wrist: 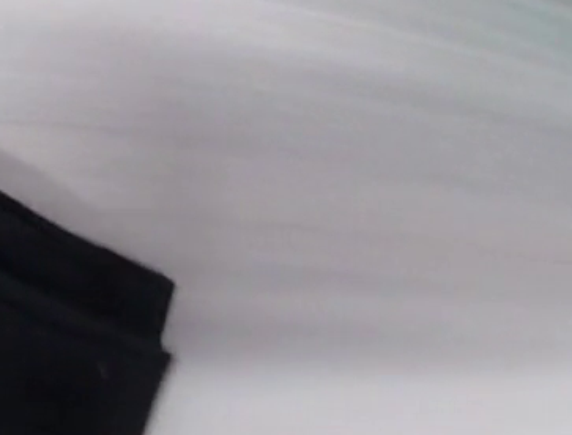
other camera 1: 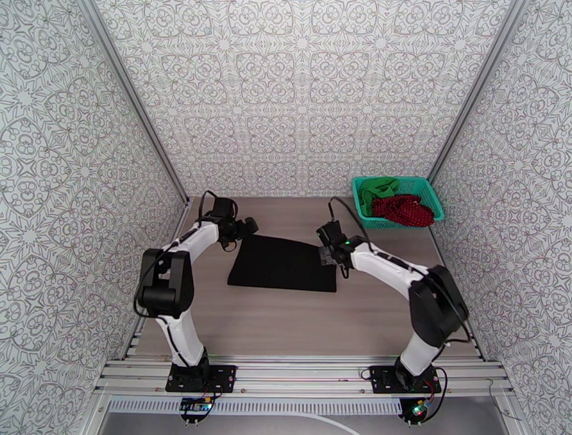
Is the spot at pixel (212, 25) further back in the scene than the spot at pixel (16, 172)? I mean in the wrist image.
Yes
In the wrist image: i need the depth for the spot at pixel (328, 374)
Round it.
0.19 m
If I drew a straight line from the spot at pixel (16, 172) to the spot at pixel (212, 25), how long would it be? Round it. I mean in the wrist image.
0.07 m
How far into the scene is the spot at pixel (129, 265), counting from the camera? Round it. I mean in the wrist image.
0.18 m
